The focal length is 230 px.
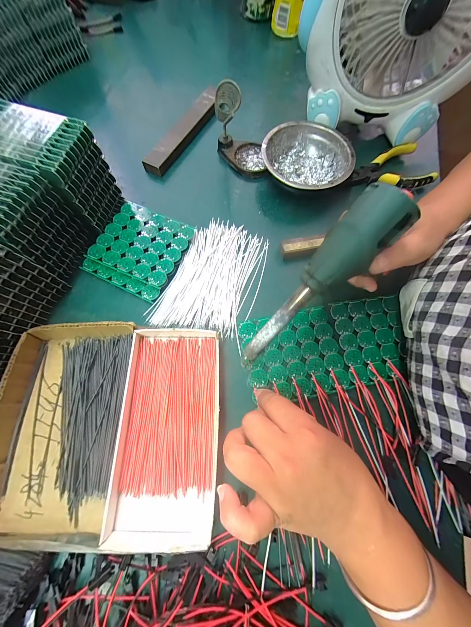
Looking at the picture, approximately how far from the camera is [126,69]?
0.649m

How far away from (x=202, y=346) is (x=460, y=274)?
24.4cm

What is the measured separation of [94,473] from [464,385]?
311 mm

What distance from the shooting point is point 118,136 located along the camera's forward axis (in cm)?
90.4

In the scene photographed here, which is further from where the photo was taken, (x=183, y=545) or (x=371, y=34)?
(x=371, y=34)

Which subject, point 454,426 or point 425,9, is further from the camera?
point 425,9

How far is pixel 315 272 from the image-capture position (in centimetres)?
17.7

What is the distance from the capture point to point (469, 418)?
160mm

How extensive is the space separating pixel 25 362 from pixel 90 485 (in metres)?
0.141

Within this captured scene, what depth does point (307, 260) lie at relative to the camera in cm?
30.7

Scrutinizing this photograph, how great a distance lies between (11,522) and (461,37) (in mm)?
687

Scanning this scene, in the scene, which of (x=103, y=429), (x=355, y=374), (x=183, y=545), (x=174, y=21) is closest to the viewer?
(x=183, y=545)

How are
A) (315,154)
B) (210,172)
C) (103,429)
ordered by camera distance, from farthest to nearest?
(210,172) > (315,154) > (103,429)

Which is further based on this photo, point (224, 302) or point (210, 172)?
point (210, 172)

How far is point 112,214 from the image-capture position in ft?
1.041

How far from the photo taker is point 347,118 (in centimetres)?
33.6

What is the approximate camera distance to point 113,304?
281 millimetres

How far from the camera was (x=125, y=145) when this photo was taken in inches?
36.91

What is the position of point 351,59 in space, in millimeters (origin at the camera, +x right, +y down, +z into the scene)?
(151, -332, 296)

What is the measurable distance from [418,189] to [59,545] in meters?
0.582

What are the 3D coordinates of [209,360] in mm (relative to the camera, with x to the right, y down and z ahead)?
(-29, 52, 253)

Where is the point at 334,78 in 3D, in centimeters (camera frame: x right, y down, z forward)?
(13.1, -31.3, 30.1)

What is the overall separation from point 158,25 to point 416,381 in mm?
887
